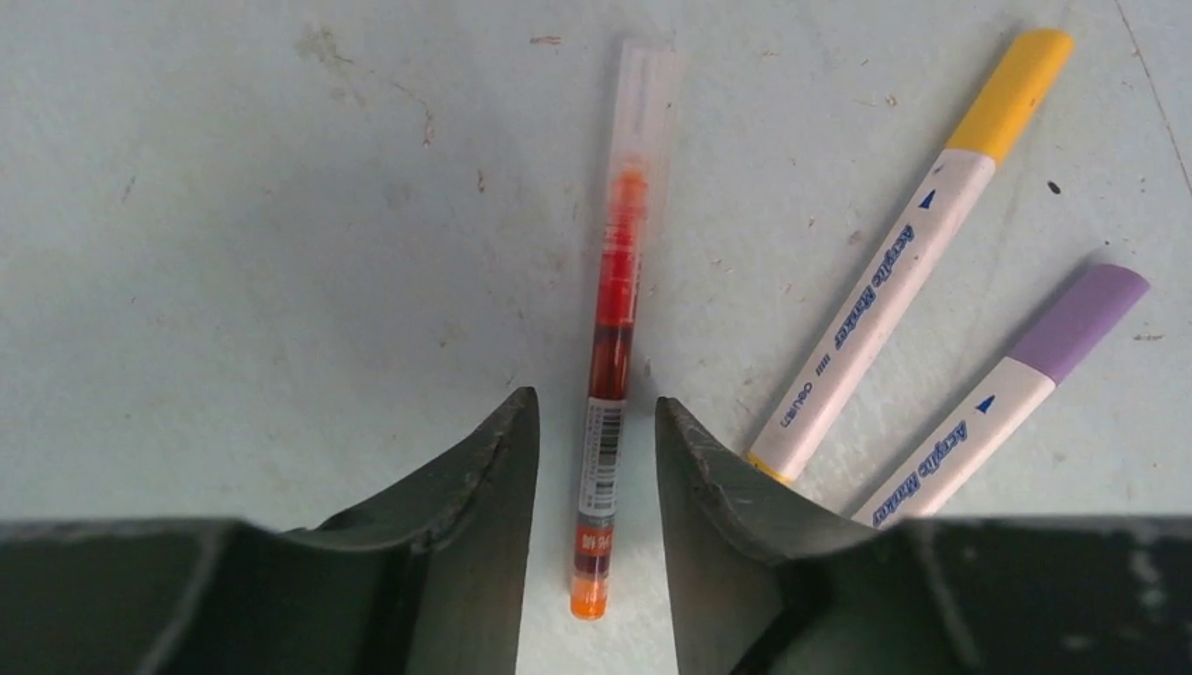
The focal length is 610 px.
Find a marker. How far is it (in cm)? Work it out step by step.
Location: (979, 146)
Opposite edges: (887, 235), (934, 265)
Apparent size = √((934 - 887)² + (265 - 235)²) = 56 px
Actual size ≈ 1.3 cm
Depth = focal length × actual size / apparent size = 610 × 1.3 / 56 = 14.2 cm
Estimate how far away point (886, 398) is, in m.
0.15
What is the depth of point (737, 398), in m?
0.15
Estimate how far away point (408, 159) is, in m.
0.15
